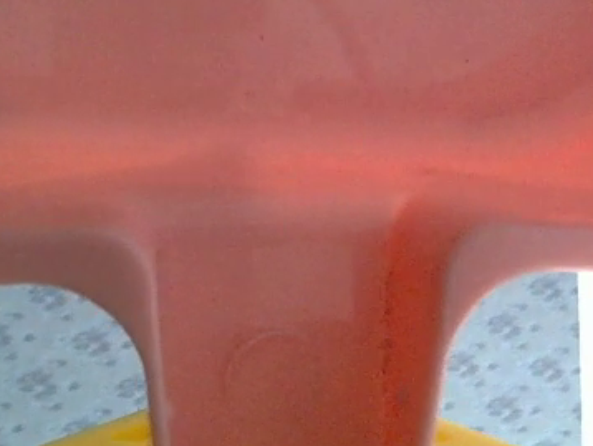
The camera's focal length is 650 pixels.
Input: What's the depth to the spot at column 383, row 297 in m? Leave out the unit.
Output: 0.057
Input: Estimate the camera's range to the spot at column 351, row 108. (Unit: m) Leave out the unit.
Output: 0.079
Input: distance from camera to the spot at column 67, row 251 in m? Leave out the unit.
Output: 0.050
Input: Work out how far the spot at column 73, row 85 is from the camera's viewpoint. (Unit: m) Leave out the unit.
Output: 0.076
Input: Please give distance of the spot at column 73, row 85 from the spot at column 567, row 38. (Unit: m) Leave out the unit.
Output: 0.061
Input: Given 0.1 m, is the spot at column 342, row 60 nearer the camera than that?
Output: Yep.
